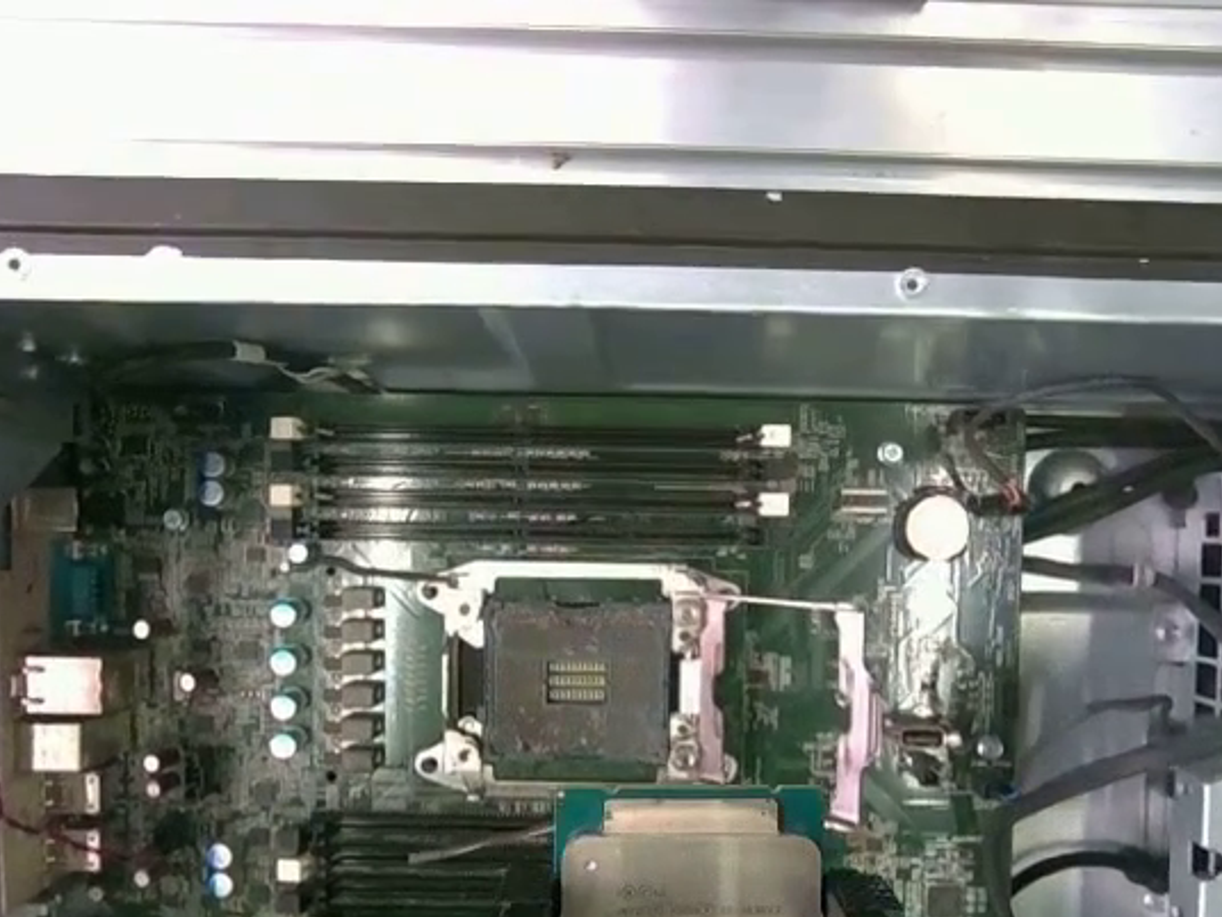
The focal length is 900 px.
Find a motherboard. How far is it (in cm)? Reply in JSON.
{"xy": [418, 617], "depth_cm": 29.2}
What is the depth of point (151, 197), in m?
0.137
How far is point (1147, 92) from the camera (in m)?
0.311
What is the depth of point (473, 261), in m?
0.139
